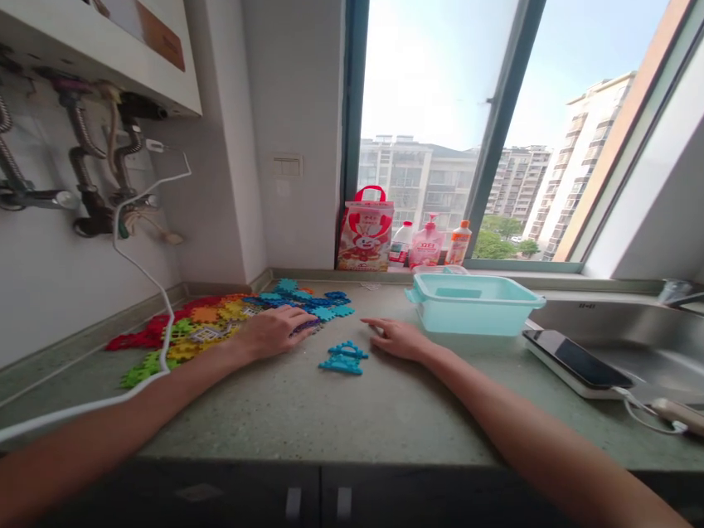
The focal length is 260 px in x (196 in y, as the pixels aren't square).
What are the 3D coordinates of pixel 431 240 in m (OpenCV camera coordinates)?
(0.263, -0.101, 0.843)

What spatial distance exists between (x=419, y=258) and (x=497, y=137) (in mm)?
513

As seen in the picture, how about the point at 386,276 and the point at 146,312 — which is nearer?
the point at 146,312

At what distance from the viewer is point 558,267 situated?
3.277ft

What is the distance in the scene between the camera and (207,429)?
1.013 feet

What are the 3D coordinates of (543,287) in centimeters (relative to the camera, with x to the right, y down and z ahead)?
(75.2, 12.1, 99.1)

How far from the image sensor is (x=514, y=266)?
1.068 meters

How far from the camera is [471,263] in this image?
1.135 metres

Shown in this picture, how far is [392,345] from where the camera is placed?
442 millimetres

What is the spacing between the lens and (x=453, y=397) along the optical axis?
364 mm

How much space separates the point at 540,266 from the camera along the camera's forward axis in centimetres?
104.3

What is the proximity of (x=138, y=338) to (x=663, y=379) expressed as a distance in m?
1.262

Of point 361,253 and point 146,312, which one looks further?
point 361,253

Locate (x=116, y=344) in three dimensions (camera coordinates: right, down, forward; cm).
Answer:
(-44.2, 20.0, 48.2)

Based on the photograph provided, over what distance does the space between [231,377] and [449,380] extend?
33.1 centimetres

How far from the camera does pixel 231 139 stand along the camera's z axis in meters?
0.562

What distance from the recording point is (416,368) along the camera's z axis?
42.4cm

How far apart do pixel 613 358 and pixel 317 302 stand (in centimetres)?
93.4

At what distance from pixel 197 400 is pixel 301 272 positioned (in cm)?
55.4

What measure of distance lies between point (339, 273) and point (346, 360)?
486 millimetres
